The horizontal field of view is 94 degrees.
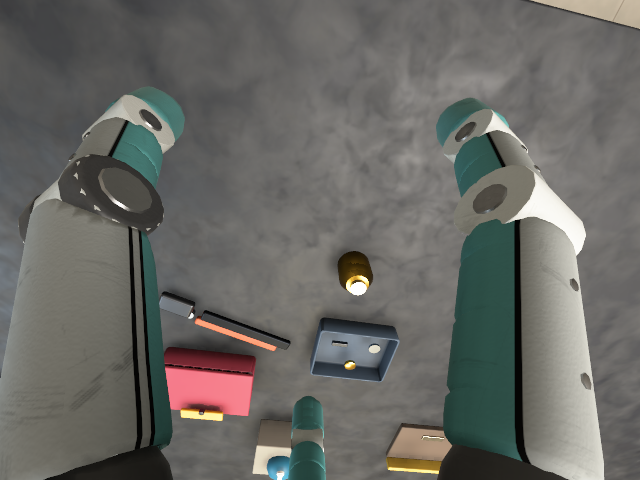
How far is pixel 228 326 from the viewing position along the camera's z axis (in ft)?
1.345

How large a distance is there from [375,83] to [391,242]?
0.571 ft

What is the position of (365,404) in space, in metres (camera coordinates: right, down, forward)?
(0.078, 0.282, 0.512)

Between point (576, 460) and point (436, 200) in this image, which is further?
point (436, 200)

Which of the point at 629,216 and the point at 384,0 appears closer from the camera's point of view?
the point at 384,0

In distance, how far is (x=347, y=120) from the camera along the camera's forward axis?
295mm

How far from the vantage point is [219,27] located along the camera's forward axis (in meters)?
0.257

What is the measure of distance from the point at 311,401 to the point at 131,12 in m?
0.334

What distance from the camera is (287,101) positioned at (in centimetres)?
28.6

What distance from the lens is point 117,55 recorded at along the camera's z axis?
0.265 meters

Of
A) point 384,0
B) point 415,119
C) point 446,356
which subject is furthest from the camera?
point 446,356

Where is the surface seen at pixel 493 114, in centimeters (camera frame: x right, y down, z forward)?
(4.6, -3.4, 8.0)

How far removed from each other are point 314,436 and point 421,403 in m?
0.437

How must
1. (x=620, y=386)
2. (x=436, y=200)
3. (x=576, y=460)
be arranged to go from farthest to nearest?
(x=620, y=386), (x=436, y=200), (x=576, y=460)

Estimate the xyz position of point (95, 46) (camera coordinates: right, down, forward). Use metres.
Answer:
(-0.197, -0.170, 0.262)

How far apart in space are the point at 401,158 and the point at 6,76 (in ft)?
1.241

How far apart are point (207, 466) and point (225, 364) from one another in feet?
1.111

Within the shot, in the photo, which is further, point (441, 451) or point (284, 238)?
point (441, 451)

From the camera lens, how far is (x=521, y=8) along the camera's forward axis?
0.838ft

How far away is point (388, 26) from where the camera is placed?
0.259m

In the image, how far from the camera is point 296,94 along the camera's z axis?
283 mm

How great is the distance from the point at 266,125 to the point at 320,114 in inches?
2.14

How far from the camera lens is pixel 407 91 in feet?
0.931
